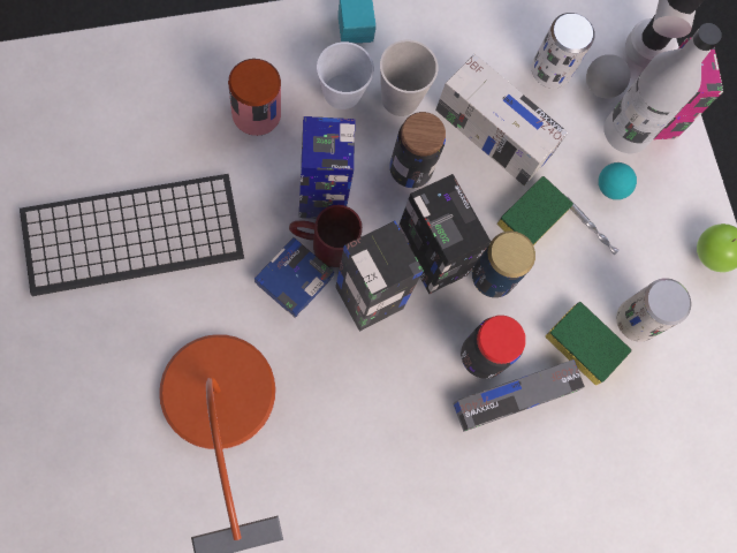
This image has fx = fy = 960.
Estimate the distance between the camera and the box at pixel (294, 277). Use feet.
4.5
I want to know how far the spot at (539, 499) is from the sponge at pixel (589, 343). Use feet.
0.8
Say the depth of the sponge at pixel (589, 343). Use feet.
4.5
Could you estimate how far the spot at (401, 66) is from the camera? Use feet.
4.7
